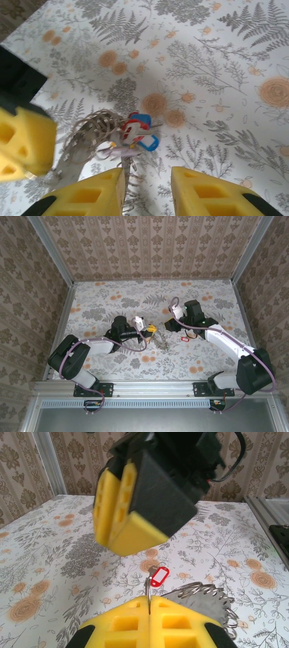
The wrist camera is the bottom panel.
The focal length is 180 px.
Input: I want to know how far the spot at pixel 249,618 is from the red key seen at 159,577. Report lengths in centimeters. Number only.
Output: 15.1
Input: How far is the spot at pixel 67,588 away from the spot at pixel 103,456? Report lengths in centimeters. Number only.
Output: 51.9
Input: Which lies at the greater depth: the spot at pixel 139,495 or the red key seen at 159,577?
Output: red key seen at 159,577
